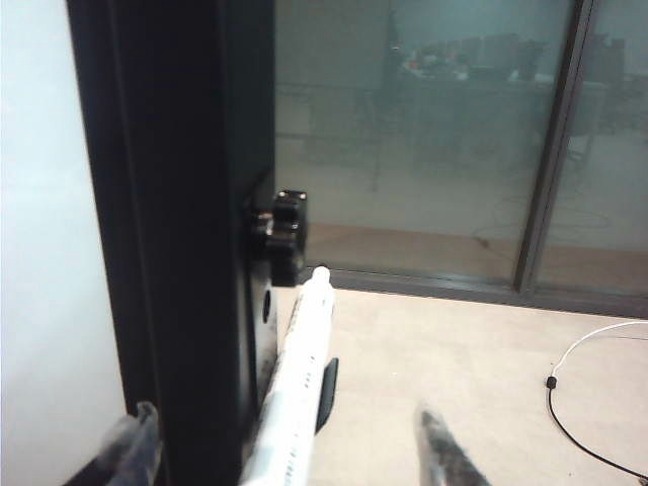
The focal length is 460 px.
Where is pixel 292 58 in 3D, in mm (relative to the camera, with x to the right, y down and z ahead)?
(-124, -606, 1526)

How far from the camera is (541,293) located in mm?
1866

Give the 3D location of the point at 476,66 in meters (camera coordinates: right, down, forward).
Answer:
(0.481, -0.576, 1.519)

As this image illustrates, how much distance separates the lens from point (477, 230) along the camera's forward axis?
1.774m

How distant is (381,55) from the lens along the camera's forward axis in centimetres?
150.5

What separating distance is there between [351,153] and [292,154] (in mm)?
214

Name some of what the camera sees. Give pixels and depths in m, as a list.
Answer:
- pen (299, 375): 0.130 m

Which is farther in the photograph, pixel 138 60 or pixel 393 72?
pixel 393 72

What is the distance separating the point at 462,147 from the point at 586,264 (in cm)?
71.2

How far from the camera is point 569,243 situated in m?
1.788

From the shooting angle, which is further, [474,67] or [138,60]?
[474,67]

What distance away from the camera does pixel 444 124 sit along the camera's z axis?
1.599 m

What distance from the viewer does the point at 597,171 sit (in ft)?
5.449

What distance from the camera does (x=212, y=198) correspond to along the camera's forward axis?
92mm

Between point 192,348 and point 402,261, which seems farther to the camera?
point 402,261

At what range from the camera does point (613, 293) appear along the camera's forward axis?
6.065 ft

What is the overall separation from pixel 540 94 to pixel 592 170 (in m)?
0.352

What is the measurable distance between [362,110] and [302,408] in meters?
1.544
